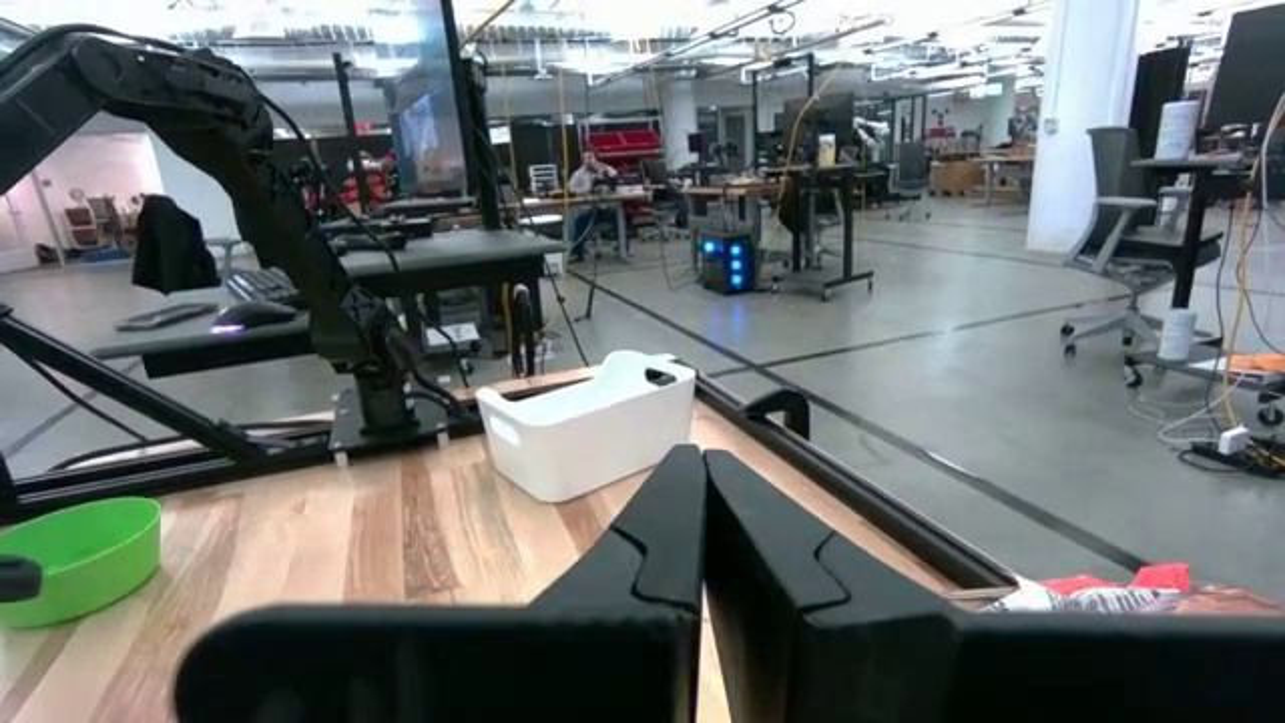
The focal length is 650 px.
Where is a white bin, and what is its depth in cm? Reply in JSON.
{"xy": [583, 434], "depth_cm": 57.6}
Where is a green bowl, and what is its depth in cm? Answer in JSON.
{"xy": [91, 535], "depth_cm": 53.7}
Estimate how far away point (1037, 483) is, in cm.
221.8
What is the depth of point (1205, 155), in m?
2.654
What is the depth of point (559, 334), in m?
4.412
